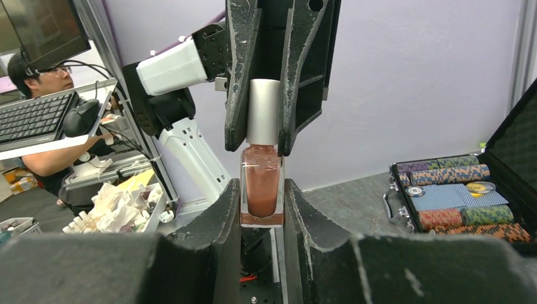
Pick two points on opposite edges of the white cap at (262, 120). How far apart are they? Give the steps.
Real size ~ 3.0 cm
Endpoints: (261, 144), (265, 79)
Size in the image = sqrt((265 - 261)**2 + (144 - 79)**2) = 65 px
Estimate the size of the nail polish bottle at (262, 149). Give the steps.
Real size ~ 6.7 cm
Endpoints: (262, 79), (262, 227)
Size in the image = 227 - 79 = 148 px
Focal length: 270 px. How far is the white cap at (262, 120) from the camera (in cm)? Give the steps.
Depth = focal length * real size / size in the image = 270 * 3.0 / 65 = 12.5 cm
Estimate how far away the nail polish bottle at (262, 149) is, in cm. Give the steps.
Depth = focal length * real size / size in the image = 270 * 6.7 / 148 = 12.2 cm
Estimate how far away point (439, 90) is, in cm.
74.3
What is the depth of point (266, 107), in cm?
12.5
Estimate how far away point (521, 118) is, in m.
0.585
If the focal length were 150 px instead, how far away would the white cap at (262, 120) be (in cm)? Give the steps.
Depth = focal length * real size / size in the image = 150 * 3.0 / 65 = 6.9 cm
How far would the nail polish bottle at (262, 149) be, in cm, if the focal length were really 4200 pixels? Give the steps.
Depth = focal length * real size / size in the image = 4200 * 6.7 / 148 = 190.1 cm
